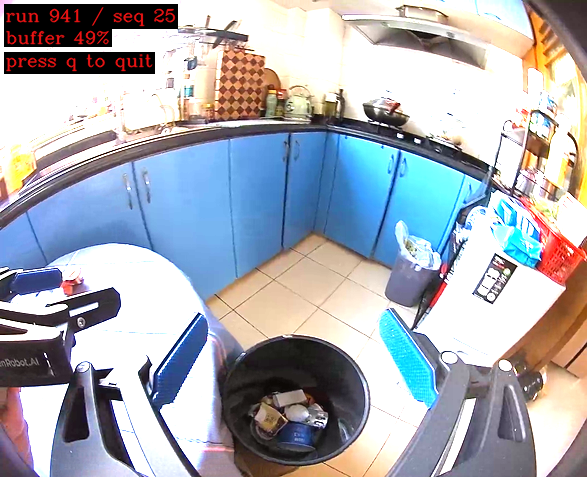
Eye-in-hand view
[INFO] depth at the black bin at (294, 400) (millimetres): 437
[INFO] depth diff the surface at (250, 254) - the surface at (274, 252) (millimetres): -177
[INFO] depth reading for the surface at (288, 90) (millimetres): 1363
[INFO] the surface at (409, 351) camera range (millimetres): 79
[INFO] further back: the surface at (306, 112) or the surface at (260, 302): surface at (306, 112)
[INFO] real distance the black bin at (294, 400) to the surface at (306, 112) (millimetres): 1557
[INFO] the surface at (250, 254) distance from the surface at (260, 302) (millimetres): 256
